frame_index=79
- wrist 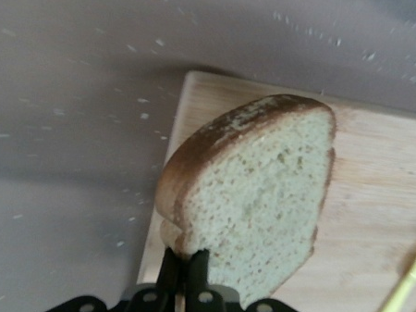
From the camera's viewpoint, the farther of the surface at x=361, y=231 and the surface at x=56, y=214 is the surface at x=361, y=231.
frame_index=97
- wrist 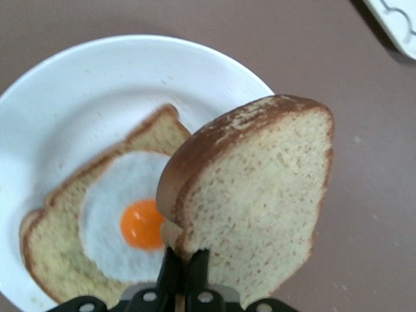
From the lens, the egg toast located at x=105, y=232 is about 24.6 centimeters away.
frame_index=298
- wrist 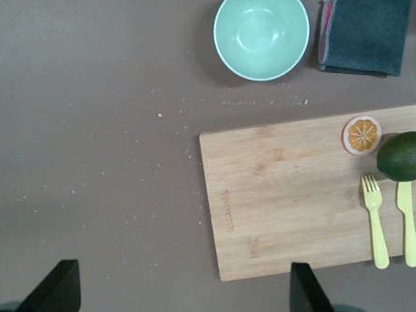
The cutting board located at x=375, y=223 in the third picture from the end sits 28.2 centimeters from the camera.
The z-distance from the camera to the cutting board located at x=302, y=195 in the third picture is 53.3 centimeters.
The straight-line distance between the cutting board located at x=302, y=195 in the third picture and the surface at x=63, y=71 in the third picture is 38.7 centimeters.
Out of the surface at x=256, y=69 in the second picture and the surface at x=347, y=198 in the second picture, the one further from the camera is the surface at x=347, y=198 in the second picture.
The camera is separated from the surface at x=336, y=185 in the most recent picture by 53.0 centimeters.
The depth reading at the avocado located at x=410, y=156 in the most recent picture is 45.9 centimeters.
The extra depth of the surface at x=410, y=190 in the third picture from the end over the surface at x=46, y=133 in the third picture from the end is 6.1 centimeters.
